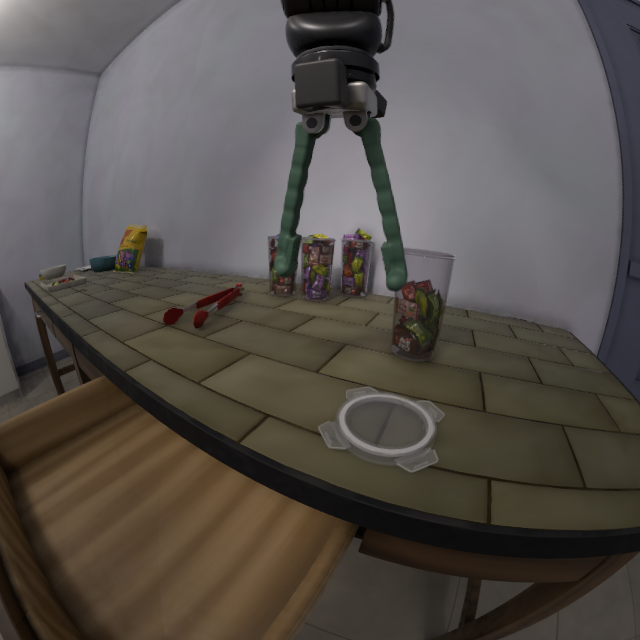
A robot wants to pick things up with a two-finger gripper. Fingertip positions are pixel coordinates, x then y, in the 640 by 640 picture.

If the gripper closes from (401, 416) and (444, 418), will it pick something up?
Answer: Yes

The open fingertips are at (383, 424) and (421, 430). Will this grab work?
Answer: No

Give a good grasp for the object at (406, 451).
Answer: [[410, 432], [443, 437]]

